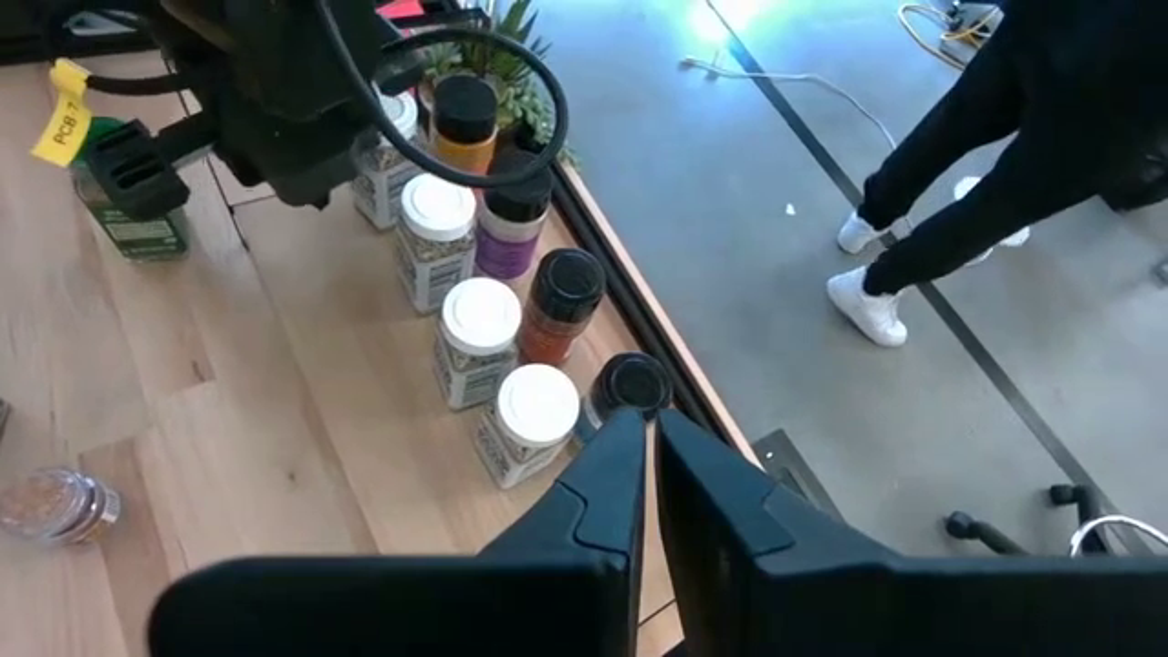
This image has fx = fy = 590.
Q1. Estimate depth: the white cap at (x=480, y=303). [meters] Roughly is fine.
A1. Roughly 0.34m.

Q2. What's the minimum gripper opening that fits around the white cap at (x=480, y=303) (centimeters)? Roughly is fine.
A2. Around 4cm across.

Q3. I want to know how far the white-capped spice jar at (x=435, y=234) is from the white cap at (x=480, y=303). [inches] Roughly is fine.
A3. Around 2in.

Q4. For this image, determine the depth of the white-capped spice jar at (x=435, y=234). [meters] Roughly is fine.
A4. It's about 0.36m away.

